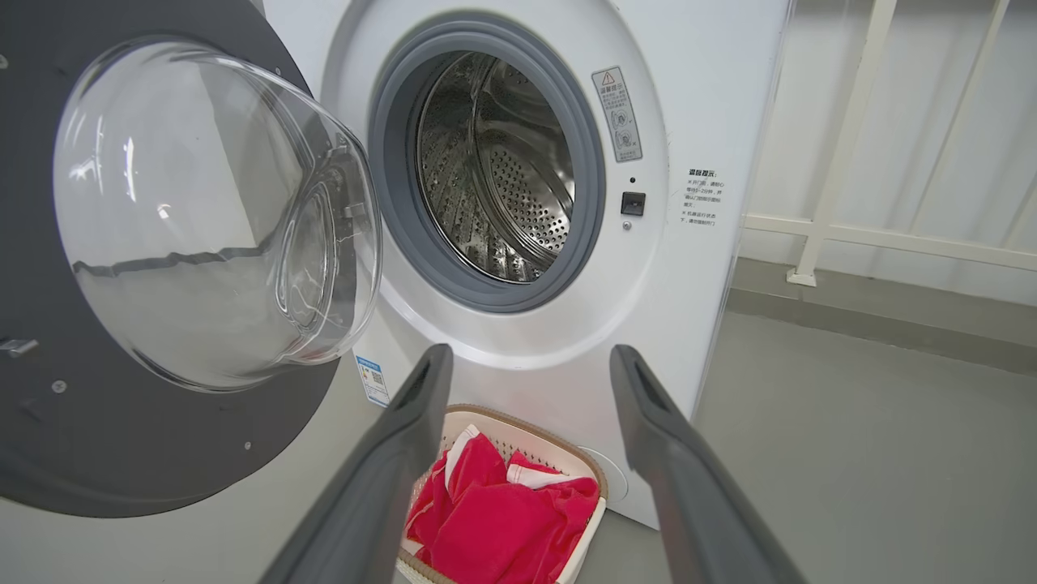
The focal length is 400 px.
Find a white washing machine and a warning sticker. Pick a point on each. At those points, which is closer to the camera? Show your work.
White washing machine: pixel (592, 221), depth ≈ 43.7 cm
Warning sticker: pixel (610, 83), depth ≈ 36.9 cm
Comparison: 36.9 < 43.7
Answer: warning sticker
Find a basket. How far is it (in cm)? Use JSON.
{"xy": [513, 435], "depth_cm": 62.4}
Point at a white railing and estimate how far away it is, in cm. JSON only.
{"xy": [815, 228], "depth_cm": 109.6}
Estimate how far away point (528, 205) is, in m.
0.88
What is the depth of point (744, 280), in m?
1.20
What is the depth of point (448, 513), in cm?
57.2
